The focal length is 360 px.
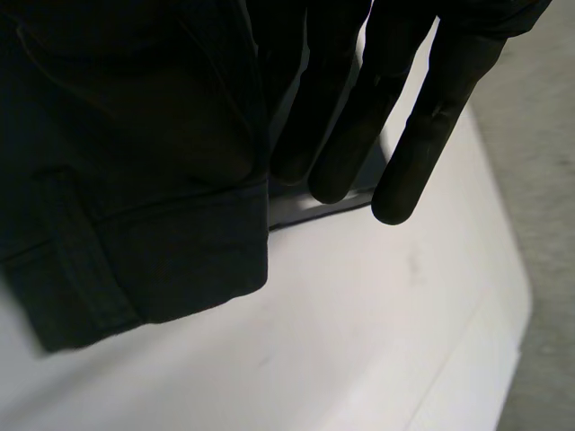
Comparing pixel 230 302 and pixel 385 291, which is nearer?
pixel 230 302

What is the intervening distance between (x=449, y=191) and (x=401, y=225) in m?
0.155

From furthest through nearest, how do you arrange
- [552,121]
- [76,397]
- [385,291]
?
[552,121] → [385,291] → [76,397]

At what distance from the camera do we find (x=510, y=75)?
0.581 metres

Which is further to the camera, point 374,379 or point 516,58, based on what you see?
point 516,58

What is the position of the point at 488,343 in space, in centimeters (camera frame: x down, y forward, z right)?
(17.1, 45.7, 26.6)

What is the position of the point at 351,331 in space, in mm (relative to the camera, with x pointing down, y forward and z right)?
(95, 283, 54)

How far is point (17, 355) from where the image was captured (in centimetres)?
14.2

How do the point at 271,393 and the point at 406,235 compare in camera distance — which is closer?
the point at 271,393

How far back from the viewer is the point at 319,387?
0.813 ft

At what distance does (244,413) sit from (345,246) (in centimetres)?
15.0

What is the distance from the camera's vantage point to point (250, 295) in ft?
0.738

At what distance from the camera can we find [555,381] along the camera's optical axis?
0.679 m

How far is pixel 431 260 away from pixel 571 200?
1.192ft

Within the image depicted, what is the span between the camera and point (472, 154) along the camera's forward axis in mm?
586

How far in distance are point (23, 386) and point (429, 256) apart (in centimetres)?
37.2

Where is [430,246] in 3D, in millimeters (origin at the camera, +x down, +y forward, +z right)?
(39, 405, 168)

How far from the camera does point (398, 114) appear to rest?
0.419 m

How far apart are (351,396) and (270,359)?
86 mm

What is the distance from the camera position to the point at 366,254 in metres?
0.316

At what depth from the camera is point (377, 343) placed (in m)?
0.302

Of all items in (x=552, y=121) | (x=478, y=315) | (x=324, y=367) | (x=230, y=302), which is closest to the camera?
(x=230, y=302)

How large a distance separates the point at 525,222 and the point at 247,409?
0.630 meters
